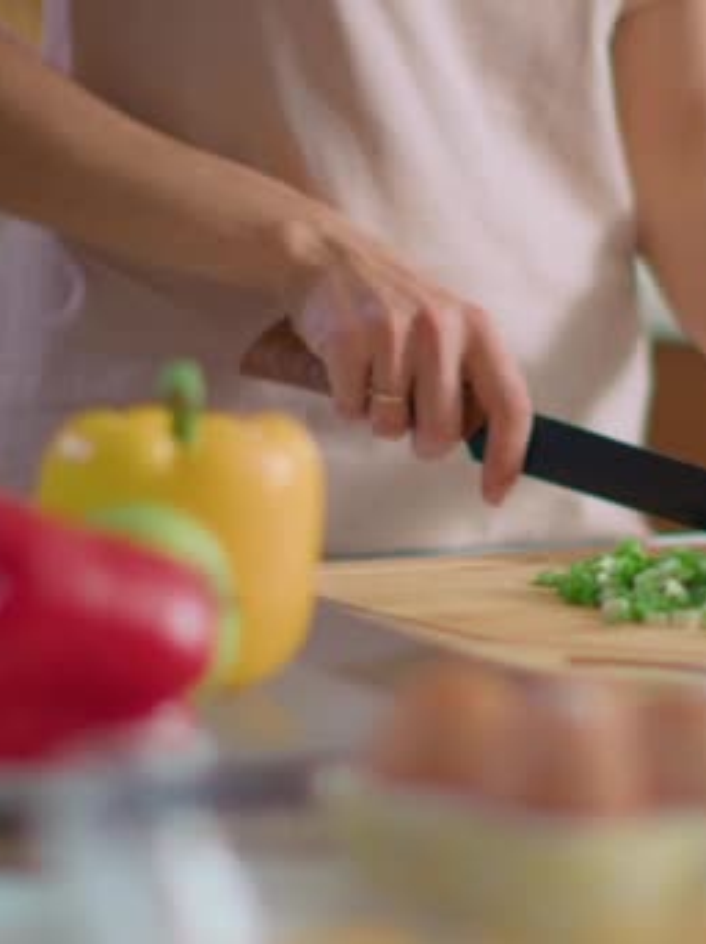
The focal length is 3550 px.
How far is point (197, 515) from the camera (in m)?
1.175
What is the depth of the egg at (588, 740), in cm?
92.9
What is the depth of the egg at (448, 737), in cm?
94.9
